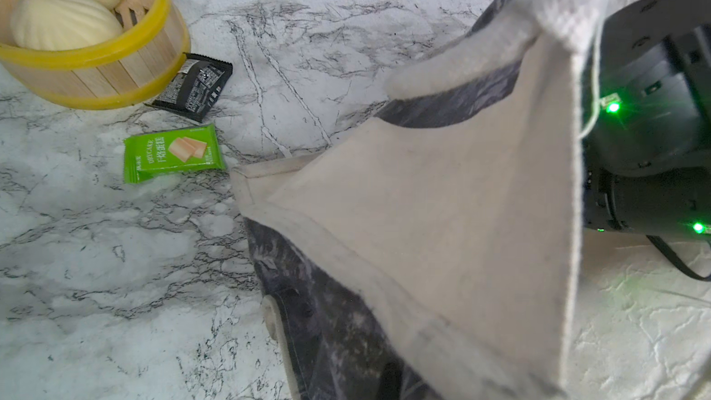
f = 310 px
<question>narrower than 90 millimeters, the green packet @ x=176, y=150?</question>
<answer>Yes.</answer>
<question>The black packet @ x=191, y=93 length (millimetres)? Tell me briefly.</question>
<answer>I'd put the black packet @ x=191, y=93 at 69 millimeters.</answer>
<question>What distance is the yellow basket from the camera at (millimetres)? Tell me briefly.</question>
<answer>Roughly 282 millimeters.</answer>
